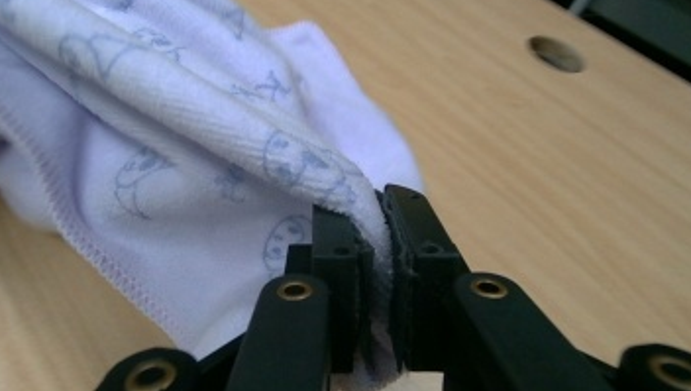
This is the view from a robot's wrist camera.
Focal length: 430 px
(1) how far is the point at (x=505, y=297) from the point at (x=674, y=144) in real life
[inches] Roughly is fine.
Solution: Around 13 in.
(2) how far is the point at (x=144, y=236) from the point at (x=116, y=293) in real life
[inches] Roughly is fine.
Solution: Around 2 in.
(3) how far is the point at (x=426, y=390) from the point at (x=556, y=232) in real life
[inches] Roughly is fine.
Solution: Around 5 in.
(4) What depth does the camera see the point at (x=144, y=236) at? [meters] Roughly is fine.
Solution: 0.12 m.
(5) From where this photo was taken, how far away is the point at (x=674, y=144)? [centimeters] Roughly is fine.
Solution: The point at (x=674, y=144) sits about 31 cm away.
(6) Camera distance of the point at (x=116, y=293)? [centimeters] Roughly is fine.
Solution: It's about 16 cm away.
